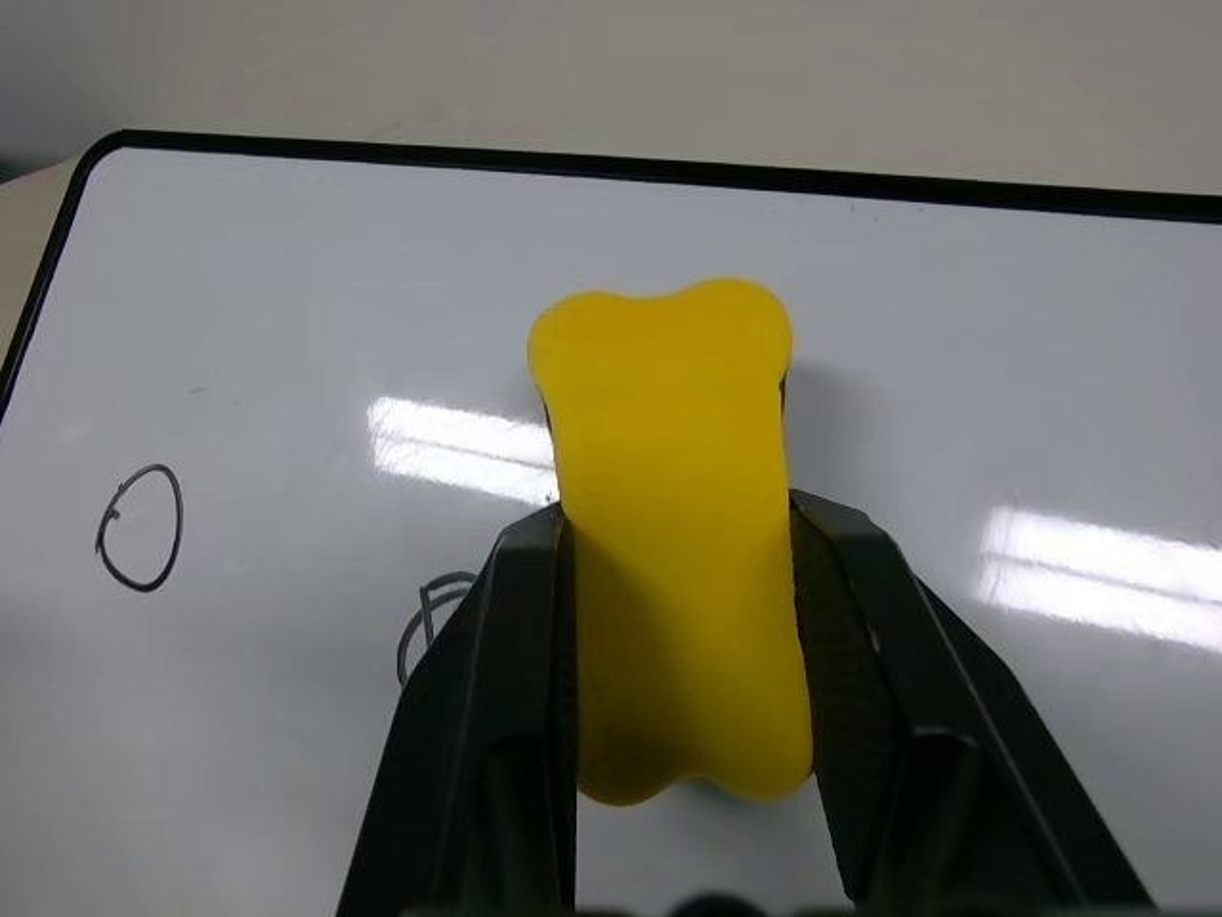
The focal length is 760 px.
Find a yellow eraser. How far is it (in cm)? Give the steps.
Position in the image: (671, 574)
Edges: (657, 297), (682, 778)
Size in pixels = √((682 - 657)² + (778 - 297)²) = 482 px
Actual size ≈ 6.1 cm
Distance from the camera = focal length × actual size / size in pixels = 760 × 6.1 / 482 = 9.6 cm
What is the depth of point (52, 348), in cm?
16.9
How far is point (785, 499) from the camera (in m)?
0.092
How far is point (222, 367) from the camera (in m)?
0.156
